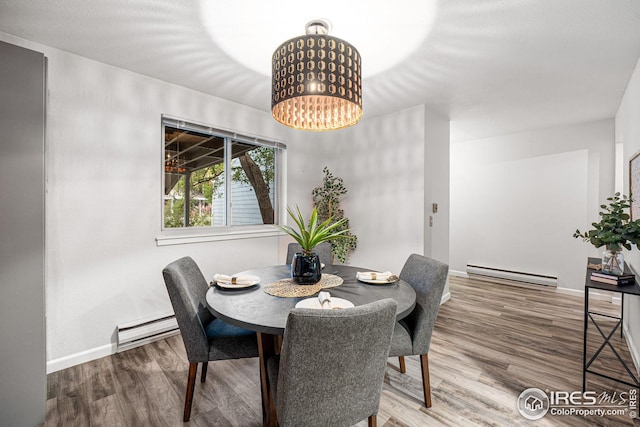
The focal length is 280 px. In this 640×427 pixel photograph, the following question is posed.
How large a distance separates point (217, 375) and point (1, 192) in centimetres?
172

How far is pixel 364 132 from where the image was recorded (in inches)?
154

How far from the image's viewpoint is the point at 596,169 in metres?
3.90

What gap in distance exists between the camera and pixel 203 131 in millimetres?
3018

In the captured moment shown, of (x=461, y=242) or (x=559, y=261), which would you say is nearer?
(x=559, y=261)

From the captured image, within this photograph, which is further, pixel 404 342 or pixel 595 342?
pixel 595 342

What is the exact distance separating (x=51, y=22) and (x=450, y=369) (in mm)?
3707

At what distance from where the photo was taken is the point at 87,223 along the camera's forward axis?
2318 millimetres

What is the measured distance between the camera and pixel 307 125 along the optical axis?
1933 millimetres

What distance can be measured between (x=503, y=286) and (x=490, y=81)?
3166 millimetres

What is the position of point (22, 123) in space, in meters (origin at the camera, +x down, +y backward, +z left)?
(-0.49, -1.56, 1.63)

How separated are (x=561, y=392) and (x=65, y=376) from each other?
3.52 metres

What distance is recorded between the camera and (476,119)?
3.84m

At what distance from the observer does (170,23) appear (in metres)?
1.85

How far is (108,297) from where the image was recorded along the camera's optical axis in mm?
2424

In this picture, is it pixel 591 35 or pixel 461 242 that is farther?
pixel 461 242

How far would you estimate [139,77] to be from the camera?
2.58 metres

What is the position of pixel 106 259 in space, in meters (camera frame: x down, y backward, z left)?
(0.39, -2.41, 1.82)

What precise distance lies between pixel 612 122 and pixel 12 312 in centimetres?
627

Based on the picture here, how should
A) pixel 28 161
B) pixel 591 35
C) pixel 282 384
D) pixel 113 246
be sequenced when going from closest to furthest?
pixel 282 384
pixel 28 161
pixel 591 35
pixel 113 246

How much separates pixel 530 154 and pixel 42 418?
19.7 ft

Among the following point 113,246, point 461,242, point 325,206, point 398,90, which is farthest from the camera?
point 461,242

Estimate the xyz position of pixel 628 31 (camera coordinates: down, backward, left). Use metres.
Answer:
(-1.21, -1.88, -2.05)
